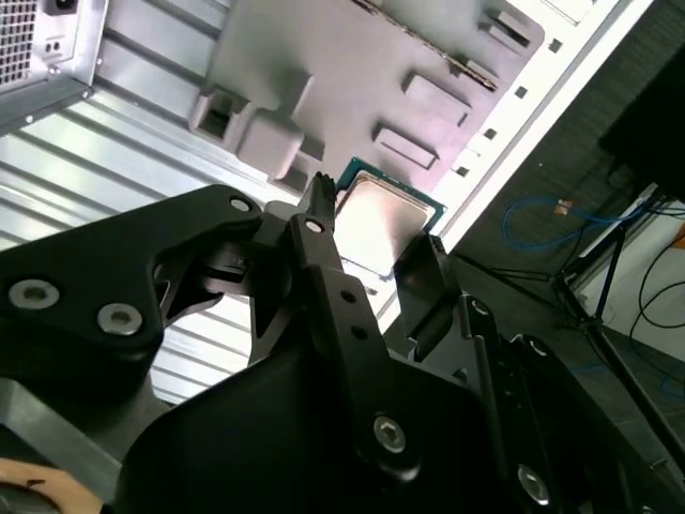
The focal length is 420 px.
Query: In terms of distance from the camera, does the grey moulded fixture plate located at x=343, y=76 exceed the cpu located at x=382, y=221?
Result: Yes
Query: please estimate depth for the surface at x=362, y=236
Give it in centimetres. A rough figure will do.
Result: It's roughly 15 centimetres from the lens.
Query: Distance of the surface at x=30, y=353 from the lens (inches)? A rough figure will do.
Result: 2 inches from the camera.
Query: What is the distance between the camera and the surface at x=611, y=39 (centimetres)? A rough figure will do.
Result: About 32 centimetres from the camera.
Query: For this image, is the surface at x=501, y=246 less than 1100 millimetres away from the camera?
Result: No
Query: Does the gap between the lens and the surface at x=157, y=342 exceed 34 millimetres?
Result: Yes
